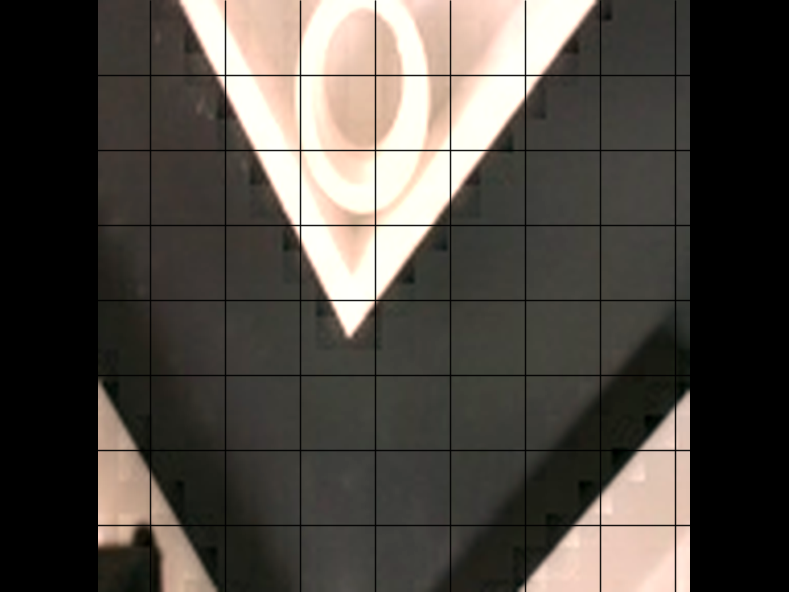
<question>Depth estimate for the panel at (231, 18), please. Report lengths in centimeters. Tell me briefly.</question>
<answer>Around 15.0 cm.</answer>
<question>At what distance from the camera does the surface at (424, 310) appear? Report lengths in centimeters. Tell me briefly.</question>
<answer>Roughly 19.6 cm.</answer>
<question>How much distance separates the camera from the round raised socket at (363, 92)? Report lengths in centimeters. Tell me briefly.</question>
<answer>Somewhere near 17.8 cm.</answer>
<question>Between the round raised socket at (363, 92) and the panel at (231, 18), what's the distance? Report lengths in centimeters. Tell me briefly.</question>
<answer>Approximately 4.1 cm.</answer>
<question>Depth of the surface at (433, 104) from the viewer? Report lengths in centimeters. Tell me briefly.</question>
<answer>Around 18.2 cm.</answer>
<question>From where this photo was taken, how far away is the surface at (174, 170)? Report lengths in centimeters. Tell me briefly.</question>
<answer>The camera is 18.4 cm from the surface at (174, 170).</answer>
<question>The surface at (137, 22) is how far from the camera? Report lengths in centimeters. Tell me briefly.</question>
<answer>Depth: 17.6 cm.</answer>
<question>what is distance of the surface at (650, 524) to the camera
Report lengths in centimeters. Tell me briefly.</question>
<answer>19.1 cm.</answer>
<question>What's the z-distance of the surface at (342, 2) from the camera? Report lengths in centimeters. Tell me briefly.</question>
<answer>It's 14.6 cm away.</answer>
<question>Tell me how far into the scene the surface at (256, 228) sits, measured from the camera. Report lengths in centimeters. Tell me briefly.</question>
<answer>Around 18.9 cm.</answer>
